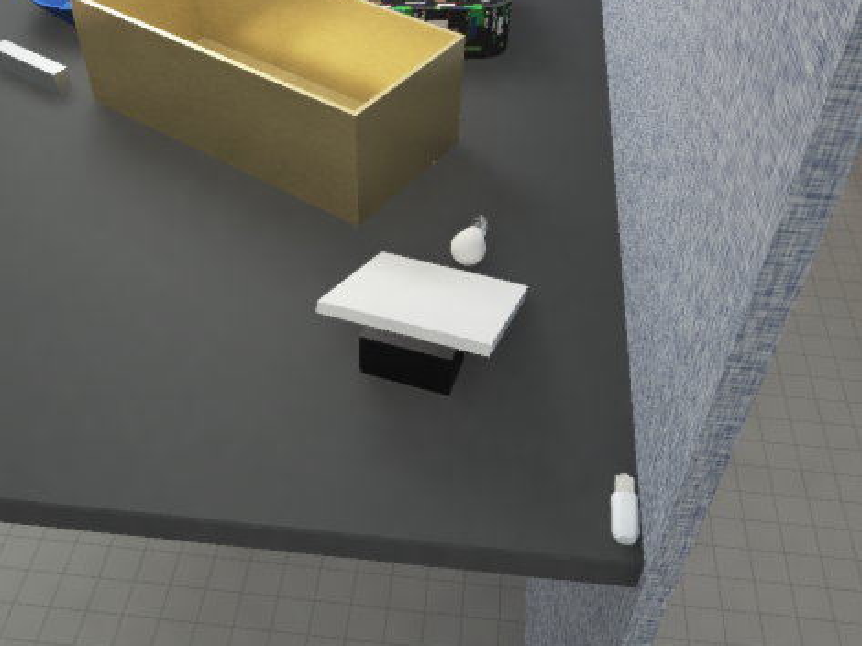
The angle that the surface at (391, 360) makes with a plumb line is 0 degrees.
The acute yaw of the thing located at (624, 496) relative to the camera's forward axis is 4 degrees.
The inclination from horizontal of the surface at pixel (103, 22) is 90 degrees.
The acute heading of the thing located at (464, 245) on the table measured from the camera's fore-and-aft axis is 18 degrees.
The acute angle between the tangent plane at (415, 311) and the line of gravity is 65 degrees.
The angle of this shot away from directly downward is 45 degrees.
